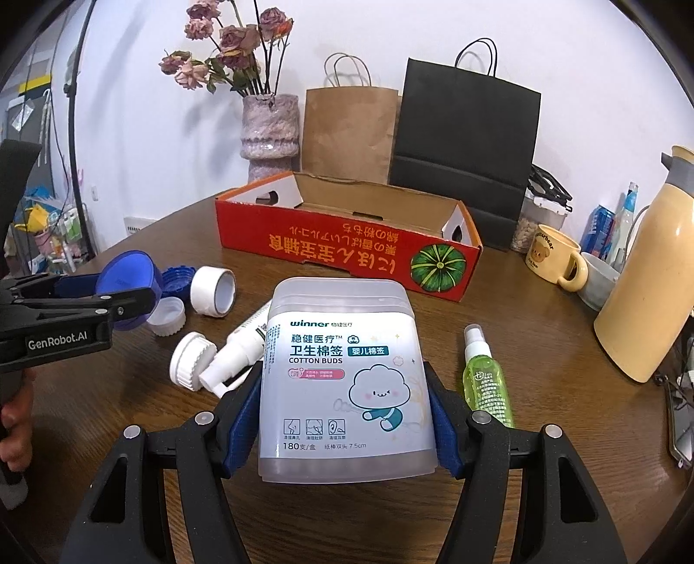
The black paper bag @ [469, 143] or pixel [373, 239]: which one is farther away from the camera?
the black paper bag @ [469, 143]
In this picture, how far from the camera is pixel [208, 218], in mm?
approx. 437 millimetres
Compute the depth of the white tube @ [237, 352] in camera coordinates. (Unit: mm)
approx. 170 millimetres
Of the yellow bear mug @ [553, 260] and the green spray bottle @ [486, 382], which lies nearer to the camera?
the green spray bottle
Of the two, the white tape roll @ [213, 290] and the red cardboard box @ [347, 252], which is closest to the camera?
the white tape roll
What depth would a depth sensor at the camera report for the mottled vase @ [270, 135], in mm?
approx. 452 millimetres
